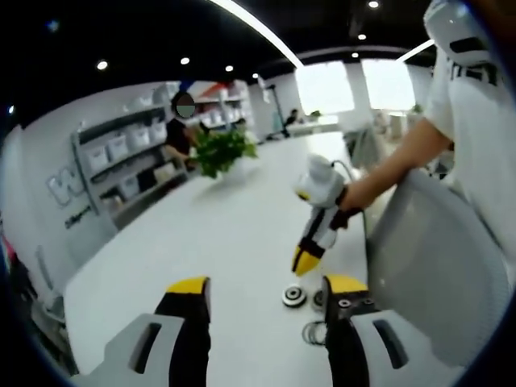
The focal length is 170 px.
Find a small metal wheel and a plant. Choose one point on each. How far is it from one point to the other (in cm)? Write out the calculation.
Small metal wheel: pixel (294, 296), depth ≈ 25.4 cm
Plant: pixel (219, 149), depth ≈ 79.6 cm
Gap across the image ≈ 48.3 cm
Depth gap = 79.6 - 25.4 = 54.2 cm
Total distance = √(gap across the image² + depth gap²) = √(48.3² + 54.2²) = 72.6 cm
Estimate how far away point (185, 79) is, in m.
2.720
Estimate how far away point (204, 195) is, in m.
0.889
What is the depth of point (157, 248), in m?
0.529
